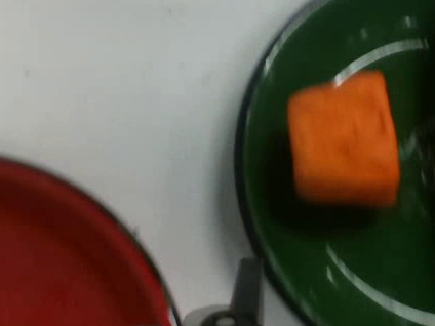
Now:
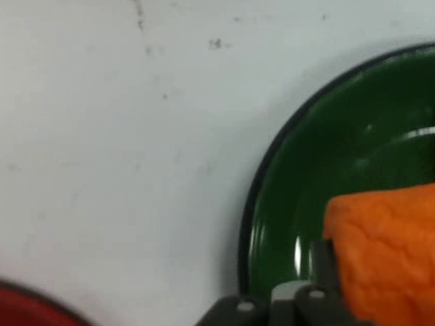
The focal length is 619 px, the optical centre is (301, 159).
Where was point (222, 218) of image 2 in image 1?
[219, 120]
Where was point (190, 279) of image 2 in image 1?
[188, 172]
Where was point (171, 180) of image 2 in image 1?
[173, 85]
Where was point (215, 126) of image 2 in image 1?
[215, 38]
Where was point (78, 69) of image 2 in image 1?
out of view
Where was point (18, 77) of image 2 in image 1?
out of view
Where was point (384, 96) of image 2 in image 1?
[372, 11]
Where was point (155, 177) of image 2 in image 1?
[158, 82]
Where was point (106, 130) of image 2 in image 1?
[113, 39]
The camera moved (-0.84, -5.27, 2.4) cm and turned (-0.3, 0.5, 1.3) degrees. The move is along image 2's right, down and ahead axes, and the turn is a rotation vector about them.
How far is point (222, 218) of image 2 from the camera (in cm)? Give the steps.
In image 1: (219, 120)
Lens distortion: small
With the camera's turn undone = (219, 120) rotated by (0.3, -0.5, -1.3) degrees = (213, 119)
Disparity in y = 119 − 218 = -99 px
Pixels from centre = 119 − 159 = -40 px
Depth = (focal length × move down − pixels from centre × move ahead) / disparity = (619 × (-5.27) − (-40) × 2.4) / (-99) = (-3262.13 − (-96)) / (-99) = -3166.13 / (-99) = 32.0 cm
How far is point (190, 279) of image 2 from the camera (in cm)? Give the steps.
In image 1: (188, 172)
Lens distortion: small
With the camera's turn undone = (188, 172) rotated by (0.3, -0.5, -1.3) degrees = (183, 171)
Disparity in y = 171 − 279 = -108 px
Pixels from centre = 171 − 159 = 12 px
Depth = (focal length × move down − pixels from centre × move ahead) / disparity = (619 × (-5.27) − 12 × 2.4) / (-108) = (-3262.13 − 28.8) / (-108) = -3290.93 / (-108) = 30.5 cm
